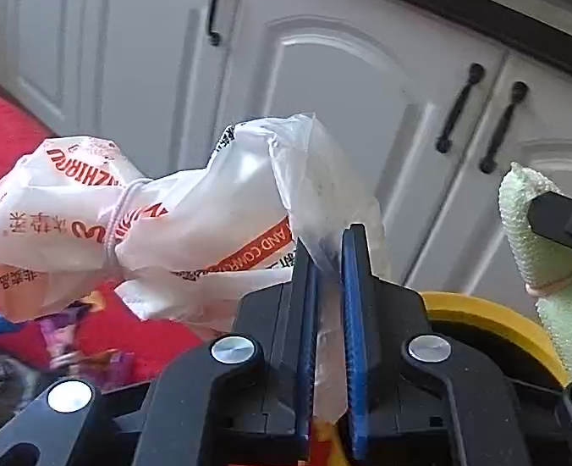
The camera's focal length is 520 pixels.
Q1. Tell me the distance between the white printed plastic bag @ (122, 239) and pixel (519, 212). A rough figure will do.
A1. 158 mm.

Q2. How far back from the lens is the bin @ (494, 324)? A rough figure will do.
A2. 473 mm.

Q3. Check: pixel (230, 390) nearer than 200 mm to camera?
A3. Yes.

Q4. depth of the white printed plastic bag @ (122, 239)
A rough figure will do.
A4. 144 mm.

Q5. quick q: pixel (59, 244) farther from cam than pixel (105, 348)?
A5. No.

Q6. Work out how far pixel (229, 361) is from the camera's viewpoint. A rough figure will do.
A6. 82 mm.

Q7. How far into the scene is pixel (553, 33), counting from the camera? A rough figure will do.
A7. 485 mm.

